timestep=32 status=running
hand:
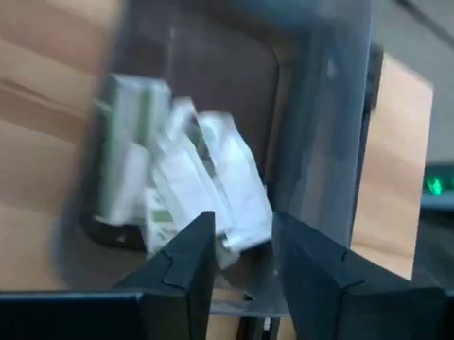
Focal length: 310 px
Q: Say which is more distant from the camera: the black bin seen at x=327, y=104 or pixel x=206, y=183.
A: The black bin seen at x=327, y=104
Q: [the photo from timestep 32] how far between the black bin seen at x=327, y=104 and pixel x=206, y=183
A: Approximately 112 mm
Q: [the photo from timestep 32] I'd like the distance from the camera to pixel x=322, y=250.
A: Approximately 75 mm
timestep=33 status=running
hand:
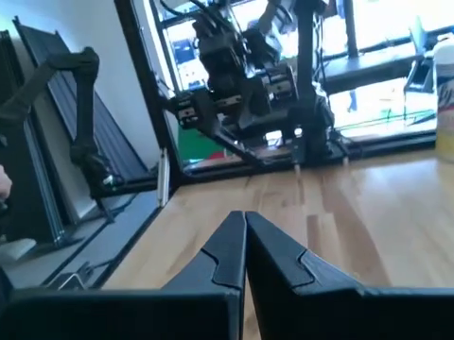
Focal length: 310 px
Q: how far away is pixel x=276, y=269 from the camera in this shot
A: Approximately 68 mm
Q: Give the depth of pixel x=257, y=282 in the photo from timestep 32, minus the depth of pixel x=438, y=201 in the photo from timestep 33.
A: -255 mm
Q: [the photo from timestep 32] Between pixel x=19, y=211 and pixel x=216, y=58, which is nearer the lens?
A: Pixel x=19, y=211
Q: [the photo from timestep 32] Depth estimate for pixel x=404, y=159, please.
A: Approximately 313 mm
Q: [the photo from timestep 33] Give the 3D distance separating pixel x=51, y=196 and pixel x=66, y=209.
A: Approximately 211 mm
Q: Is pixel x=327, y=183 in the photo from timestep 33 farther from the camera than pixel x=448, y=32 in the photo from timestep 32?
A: No
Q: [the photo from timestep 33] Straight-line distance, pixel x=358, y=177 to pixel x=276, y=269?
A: Approximately 599 mm
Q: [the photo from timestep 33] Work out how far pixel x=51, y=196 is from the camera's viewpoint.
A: Approximately 2578 mm
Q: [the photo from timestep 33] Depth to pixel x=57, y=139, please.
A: Approximately 2711 mm
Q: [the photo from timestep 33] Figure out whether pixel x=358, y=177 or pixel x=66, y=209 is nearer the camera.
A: Pixel x=358, y=177
